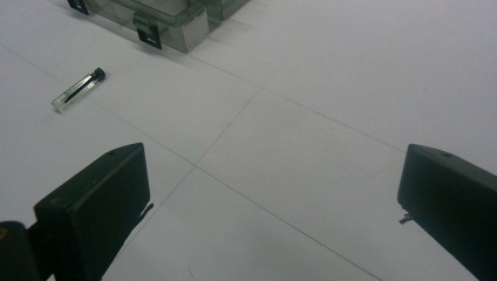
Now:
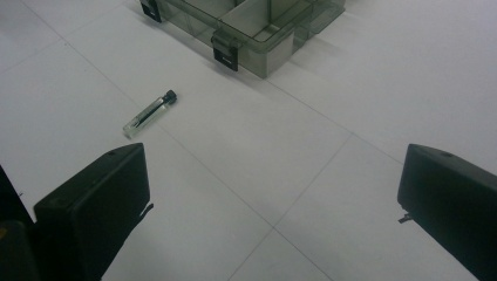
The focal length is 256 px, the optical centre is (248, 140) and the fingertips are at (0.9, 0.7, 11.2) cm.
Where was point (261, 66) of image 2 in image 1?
[180, 40]
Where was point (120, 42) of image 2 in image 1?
[46, 34]
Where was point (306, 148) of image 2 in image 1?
[222, 102]
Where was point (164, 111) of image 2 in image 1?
[93, 87]
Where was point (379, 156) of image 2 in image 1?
[283, 102]
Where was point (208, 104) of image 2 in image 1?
[135, 78]
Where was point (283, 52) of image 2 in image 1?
[199, 28]
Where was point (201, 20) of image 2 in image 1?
[122, 5]
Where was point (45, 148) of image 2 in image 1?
out of view
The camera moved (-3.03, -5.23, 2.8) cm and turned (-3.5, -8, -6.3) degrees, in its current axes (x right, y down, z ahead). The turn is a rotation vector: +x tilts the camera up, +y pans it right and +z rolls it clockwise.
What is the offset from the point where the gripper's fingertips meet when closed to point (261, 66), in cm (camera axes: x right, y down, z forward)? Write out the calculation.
Same point in image 1: (180, 40)
Lens distortion: small
Corrected for the turn = (180, 40) rotated by (3.5, 8, 6.3) degrees = (228, 19)
Shift in y = 19 - 66 = -47 px
Pixels from centre = 19 - 140 = -121 px
Depth = (focal length * move down - pixels from centre * move ahead) / shift = (256 * (-5.23) - (-121) * 2.8) / (-47) = (-1338.88 - (-338.8)) / (-47) = -1000.08 / (-47) = 21.3 cm
Right of the camera = (x - centre x) * depth / focal length = (261 - 248) * 21.3 / 256 = 1.1 cm
Down from the camera = (y - centre y) * depth / focal length = (66 - 140) * 21.3 / 256 = -6.2 cm
From the fingertips = (right, down, depth) - fingertips = (1.1, -6.2, 21.3) - (0.9, 0.7, 11.2) = (0.2, -6.9, 10.1) cm
Would closing now pinch that exact spot? no
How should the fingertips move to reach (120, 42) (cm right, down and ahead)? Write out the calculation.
Same point in image 1: (46, 34)
Lens distortion: small
Corrected for the turn = (46, 34) rotated by (3.5, 8, 6.3) degrees = (106, 7)
Shift in y = 7 - 42 = -35 px
Pixels from centre = 7 - 140 = -133 px
Depth = (focal length * move down - pixels from centre * move ahead) / shift = (256 * (-5.23) - (-133) * 2.8) / (-35) = (-1338.88 - (-372.4)) / (-35) = -966.48 / (-35) = 27.6 cm
Right of the camera ≈ -13.9 cm
Down from the camera ≈ -10.7 cm
From the fingertips = (right, down, depth) - fingertips = (-13.9, -10.7, 27.6) - (0.9, 0.7, 11.2) = (-14.8, -11.4, 16.4) cm
Would closing now pinch that exact spot? no
